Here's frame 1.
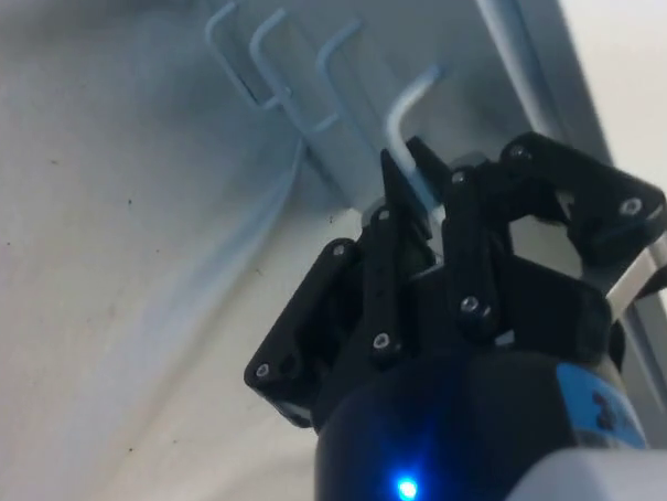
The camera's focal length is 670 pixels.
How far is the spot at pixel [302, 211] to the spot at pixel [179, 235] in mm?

Around 104 mm, point to point.

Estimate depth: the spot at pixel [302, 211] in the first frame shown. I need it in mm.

About 554 mm from the camera.

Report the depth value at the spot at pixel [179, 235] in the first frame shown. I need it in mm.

I'd say 511 mm.

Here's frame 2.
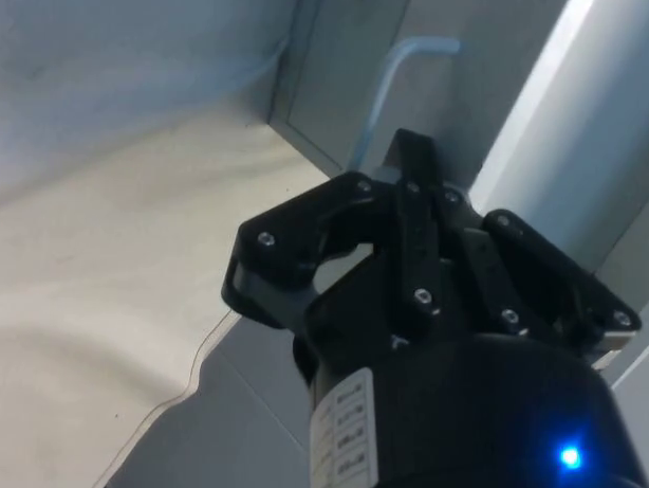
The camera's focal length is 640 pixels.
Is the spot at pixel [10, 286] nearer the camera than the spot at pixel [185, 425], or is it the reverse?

The spot at pixel [10, 286], by the look of it.

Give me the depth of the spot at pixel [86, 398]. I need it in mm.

641 mm.

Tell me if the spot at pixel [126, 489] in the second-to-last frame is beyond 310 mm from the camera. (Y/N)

Y

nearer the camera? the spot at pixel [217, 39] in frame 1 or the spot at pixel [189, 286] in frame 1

Looks like the spot at pixel [217, 39] in frame 1.

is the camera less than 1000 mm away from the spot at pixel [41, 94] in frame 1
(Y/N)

Y

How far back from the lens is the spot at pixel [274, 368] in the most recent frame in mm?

Maybe 1353 mm.

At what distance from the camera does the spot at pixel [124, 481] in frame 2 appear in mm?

It's roughly 1691 mm from the lens.

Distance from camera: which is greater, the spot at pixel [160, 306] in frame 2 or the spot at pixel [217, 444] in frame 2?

The spot at pixel [217, 444] in frame 2.

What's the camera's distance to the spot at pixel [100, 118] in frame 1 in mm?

About 454 mm.

